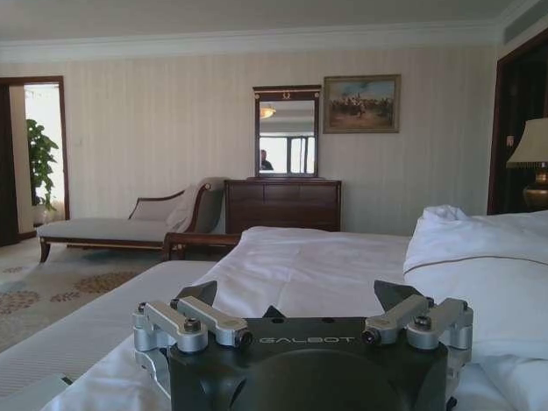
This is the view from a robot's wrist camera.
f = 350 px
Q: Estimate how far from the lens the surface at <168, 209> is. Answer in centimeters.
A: 390.5 centimeters.
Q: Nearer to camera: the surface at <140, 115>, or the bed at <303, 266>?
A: The bed at <303, 266>.
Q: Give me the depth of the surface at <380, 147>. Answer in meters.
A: 3.672 meters.
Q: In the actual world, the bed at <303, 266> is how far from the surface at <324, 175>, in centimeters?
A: 272.6 centimeters.
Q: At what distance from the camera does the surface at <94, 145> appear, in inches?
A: 161.2 inches.
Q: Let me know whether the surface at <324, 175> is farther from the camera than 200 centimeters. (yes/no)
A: Yes.
